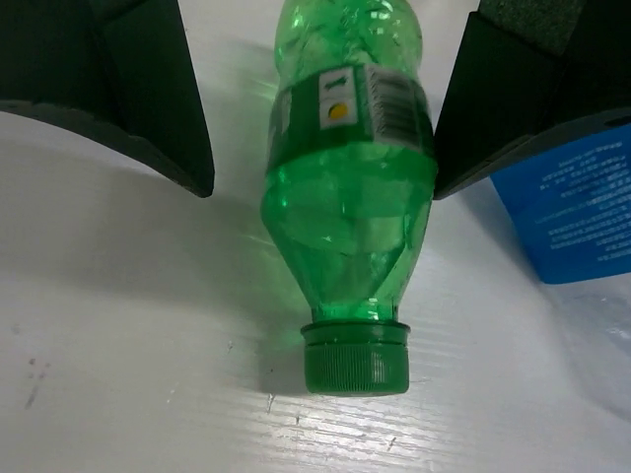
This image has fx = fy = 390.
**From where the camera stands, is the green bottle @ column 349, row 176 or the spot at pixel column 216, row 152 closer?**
The green bottle @ column 349, row 176

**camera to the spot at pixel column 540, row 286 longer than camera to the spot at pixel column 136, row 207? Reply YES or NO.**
YES

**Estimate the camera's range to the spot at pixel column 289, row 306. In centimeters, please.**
14.4 centimetres

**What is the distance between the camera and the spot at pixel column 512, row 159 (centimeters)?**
10.0 centimetres

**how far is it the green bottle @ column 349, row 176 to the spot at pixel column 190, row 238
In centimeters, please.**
6.8 centimetres

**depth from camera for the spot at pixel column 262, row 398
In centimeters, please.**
12.8 centimetres

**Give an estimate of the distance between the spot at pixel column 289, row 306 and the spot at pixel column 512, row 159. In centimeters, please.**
8.7 centimetres

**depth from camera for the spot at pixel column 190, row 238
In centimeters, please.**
14.3 centimetres

